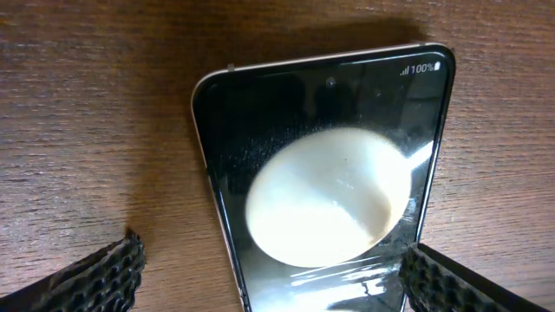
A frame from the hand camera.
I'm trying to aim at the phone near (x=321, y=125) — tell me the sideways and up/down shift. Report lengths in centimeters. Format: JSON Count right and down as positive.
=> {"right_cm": 1, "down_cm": -4}
